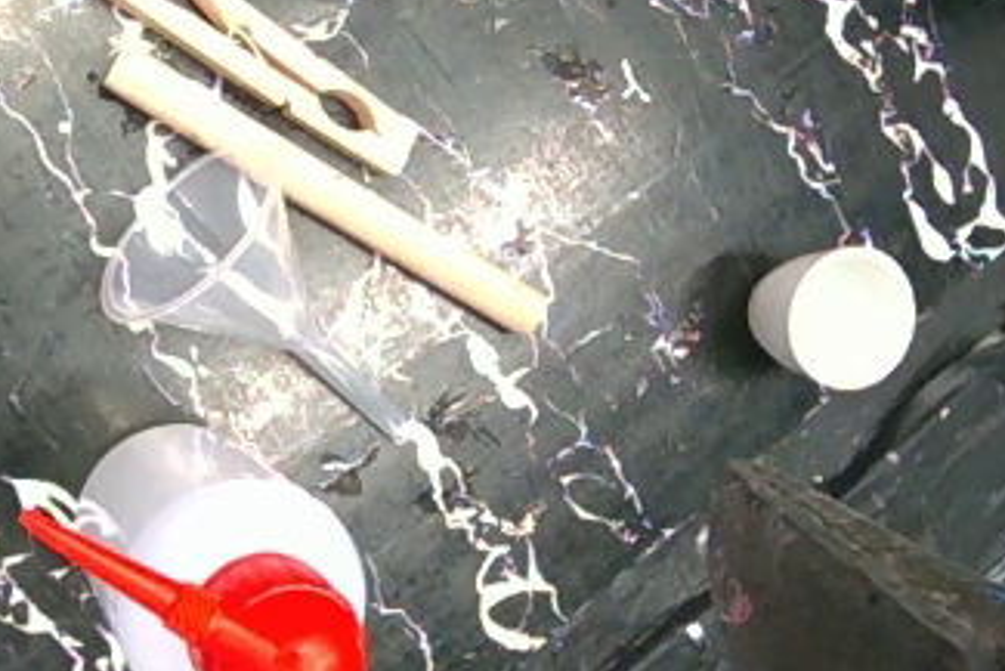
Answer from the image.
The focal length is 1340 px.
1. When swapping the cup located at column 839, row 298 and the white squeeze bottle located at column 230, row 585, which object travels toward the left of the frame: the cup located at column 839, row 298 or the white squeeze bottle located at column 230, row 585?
the cup
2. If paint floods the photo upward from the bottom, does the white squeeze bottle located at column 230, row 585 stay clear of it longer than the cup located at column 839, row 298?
no
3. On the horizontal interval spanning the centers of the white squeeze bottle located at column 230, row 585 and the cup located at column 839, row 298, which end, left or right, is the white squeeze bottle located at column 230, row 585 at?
left
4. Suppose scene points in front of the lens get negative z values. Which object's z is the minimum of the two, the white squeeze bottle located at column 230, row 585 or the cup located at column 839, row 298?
the cup
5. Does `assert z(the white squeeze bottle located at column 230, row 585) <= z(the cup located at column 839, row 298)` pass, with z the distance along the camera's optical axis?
yes
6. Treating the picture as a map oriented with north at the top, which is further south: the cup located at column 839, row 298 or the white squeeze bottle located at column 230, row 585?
the white squeeze bottle
